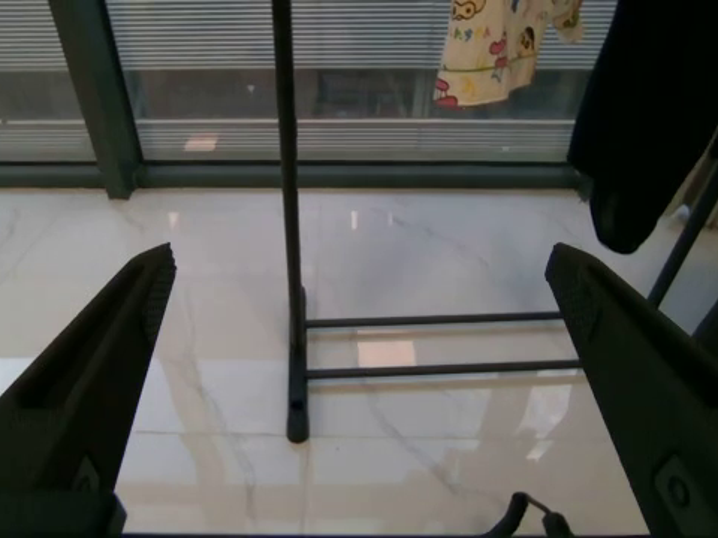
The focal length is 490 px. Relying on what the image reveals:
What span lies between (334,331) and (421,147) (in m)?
0.832

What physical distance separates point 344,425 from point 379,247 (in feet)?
1.743

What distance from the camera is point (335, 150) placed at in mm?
1656

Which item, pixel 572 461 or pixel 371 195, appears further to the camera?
pixel 371 195

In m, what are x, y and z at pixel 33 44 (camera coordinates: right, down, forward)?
(-1.006, -0.699, 1.412)

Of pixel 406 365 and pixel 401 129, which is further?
pixel 401 129

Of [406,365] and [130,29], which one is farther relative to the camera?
[130,29]

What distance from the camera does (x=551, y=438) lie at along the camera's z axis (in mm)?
917

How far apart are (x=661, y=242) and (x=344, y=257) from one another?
0.865 meters

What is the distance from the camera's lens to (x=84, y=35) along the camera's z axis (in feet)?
4.104

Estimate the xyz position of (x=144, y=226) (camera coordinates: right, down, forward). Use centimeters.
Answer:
(-62.5, -12.4, 136.2)

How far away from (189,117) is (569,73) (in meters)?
1.208

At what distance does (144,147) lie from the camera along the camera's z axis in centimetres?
163.2

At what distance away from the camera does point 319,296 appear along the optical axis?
116.2 centimetres

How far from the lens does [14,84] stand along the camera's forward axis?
1482 mm

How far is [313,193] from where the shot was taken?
58.95 inches

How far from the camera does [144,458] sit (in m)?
0.838

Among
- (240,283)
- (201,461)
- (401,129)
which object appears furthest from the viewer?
(401,129)

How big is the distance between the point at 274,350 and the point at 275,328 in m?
0.065

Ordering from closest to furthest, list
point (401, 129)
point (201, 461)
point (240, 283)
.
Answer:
point (201, 461)
point (240, 283)
point (401, 129)

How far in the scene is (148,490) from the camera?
0.793 m

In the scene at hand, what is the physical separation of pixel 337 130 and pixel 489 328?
866 mm

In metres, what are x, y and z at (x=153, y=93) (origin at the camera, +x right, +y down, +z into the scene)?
(-0.670, -0.572, 1.525)
